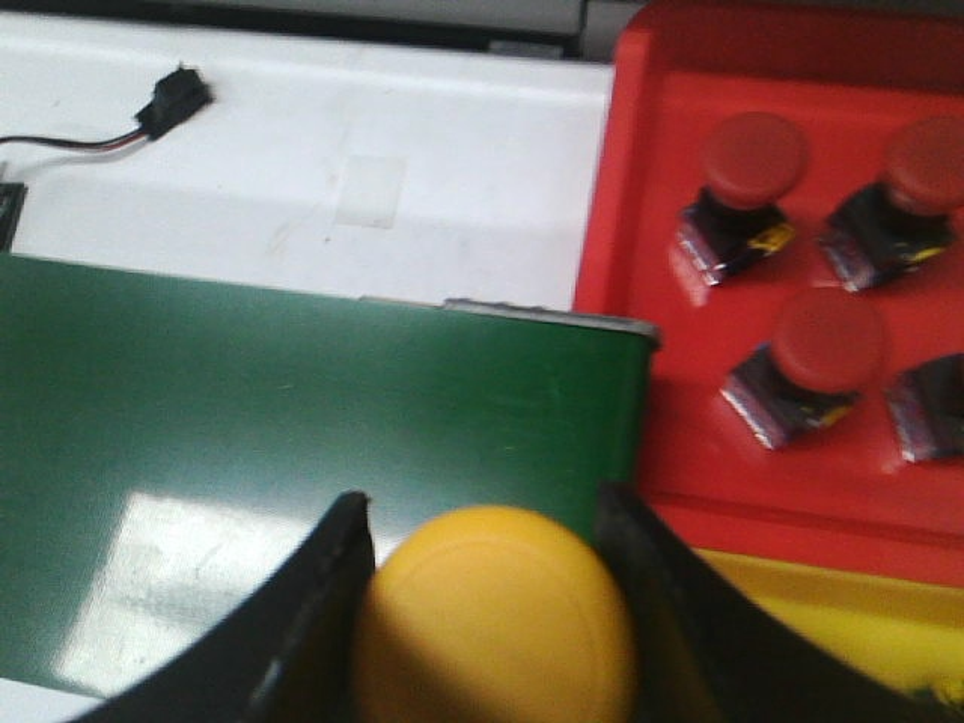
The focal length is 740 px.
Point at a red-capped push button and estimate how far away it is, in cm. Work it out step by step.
Position in the image: (755, 154)
Opposite edges: (704, 160), (806, 160)
Size in pixels = 806 − 704 = 102 px
Real size ≈ 3.6 cm
Distance = focal length × real size ÷ size in pixels = 740 × 3.6 ÷ 102 = 26.1 cm
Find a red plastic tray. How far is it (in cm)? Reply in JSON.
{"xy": [835, 500], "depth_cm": 29.6}
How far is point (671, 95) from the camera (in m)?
0.377
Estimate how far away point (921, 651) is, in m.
0.279
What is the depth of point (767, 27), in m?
0.346
